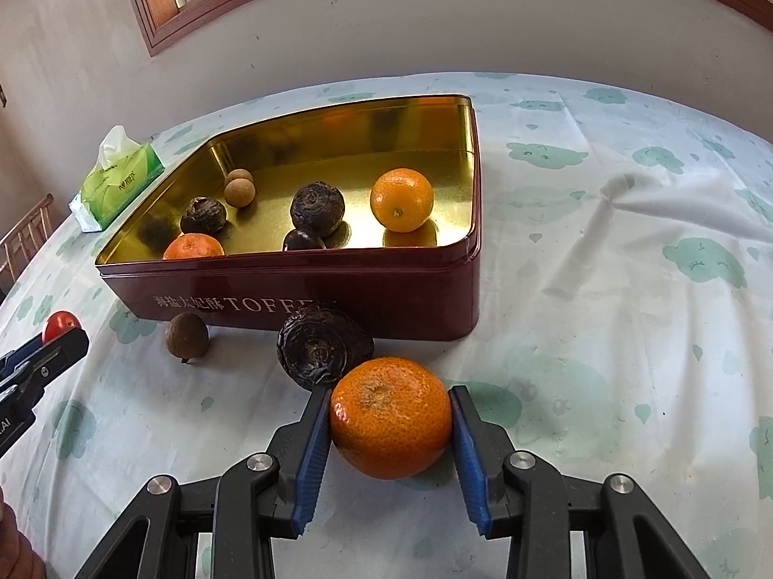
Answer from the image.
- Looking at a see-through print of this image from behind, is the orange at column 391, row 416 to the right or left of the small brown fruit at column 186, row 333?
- Left.
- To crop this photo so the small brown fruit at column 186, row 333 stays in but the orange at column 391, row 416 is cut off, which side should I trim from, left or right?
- Right.
